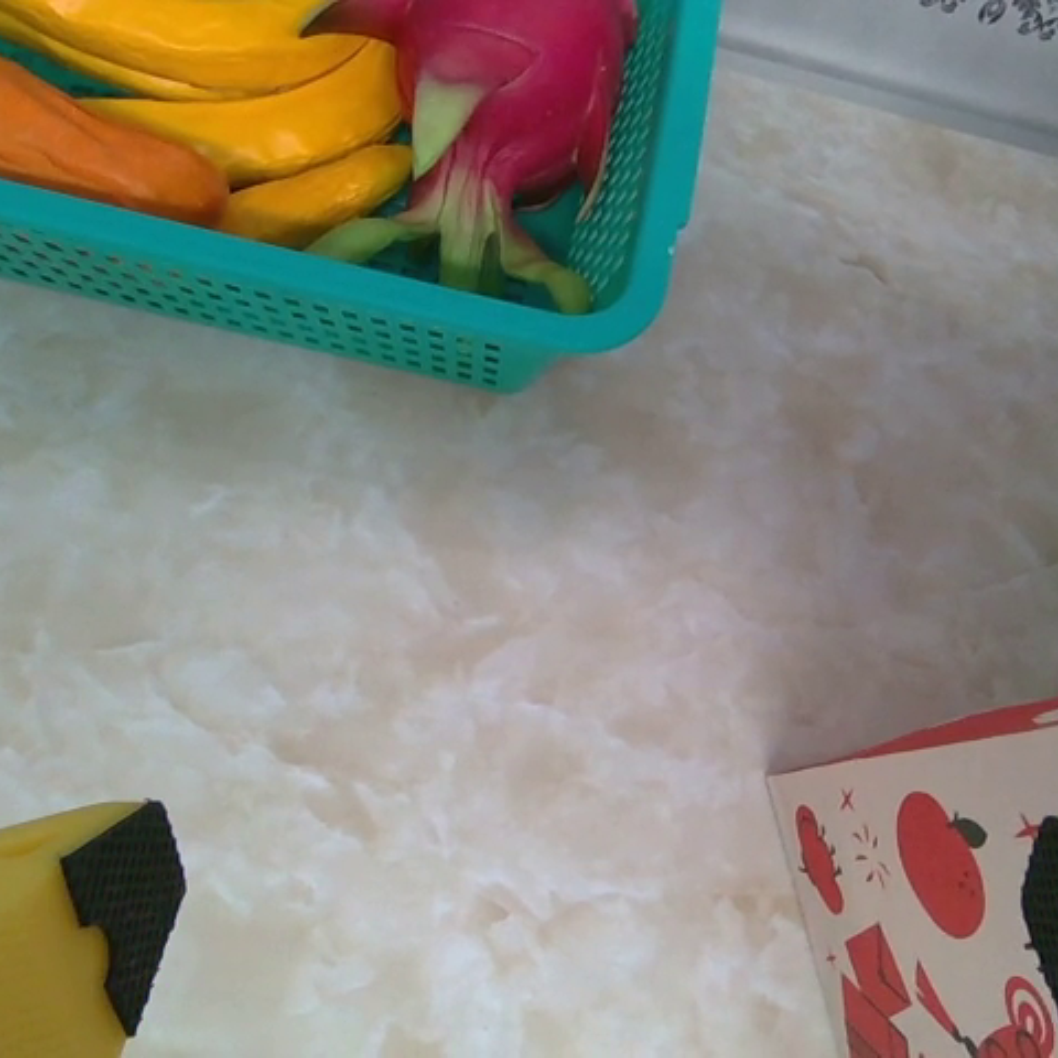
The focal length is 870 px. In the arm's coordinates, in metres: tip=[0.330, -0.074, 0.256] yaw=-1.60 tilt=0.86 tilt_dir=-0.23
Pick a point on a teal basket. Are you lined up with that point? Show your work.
Teal basket: pixel (519, 340)
Where the gripper would land if lowered vertically: (450, 875)
Offset right in the image: about 0.003 m
Offset up in the image: about 0.158 m
Image right, in the arm's axes = (cos(yaw), sin(yaw)) = (cos(-1.60), sin(-1.60)) = (-0.029, -1.000)
Image up, in the arm's axes = (-sin(yaw), cos(yaw)) = (1.000, -0.029)
Move = offset right * image right + offset up * image up = 0.003 * (-0.029, -1.000) + 0.158 * (1.000, -0.029) = (0.158, -0.008) m
Goal = tip + move = (0.330, -0.074) + (0.158, -0.008) = (0.488, -0.082) m
Distance to move = sqrt(0.158^2 + (-0.008)^2) = 0.158 m
Lined up (within 0.02 m)? 0.158 >= 0.02, so no
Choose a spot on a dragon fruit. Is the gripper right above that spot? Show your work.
Dragon fruit: pixel (510, 82)
Where the gripper would land if lowered vertically: (450, 875)
Offset right in the image: about -0.004 m
Offset up in the image: about 0.281 m
Image right, in the arm's axes = (cos(yaw), sin(yaw)) = (cos(-1.60), sin(-1.60)) = (-0.029, -1.000)
Image up, in the arm's axes = (-sin(yaw), cos(yaw)) = (1.000, -0.029)
Move = offset right * image right + offset up * image up = -0.004 * (-0.029, -1.000) + 0.281 * (1.000, -0.029) = (0.281, -0.004) m
Goal = tip + move = (0.330, -0.074) + (0.281, -0.004) = (0.611, -0.078) m
Distance to move = sqrt(0.281^2 + (-0.004)^2) = 0.281 m
Lined up (within 0.02 m)? 0.281 >= 0.02, so no
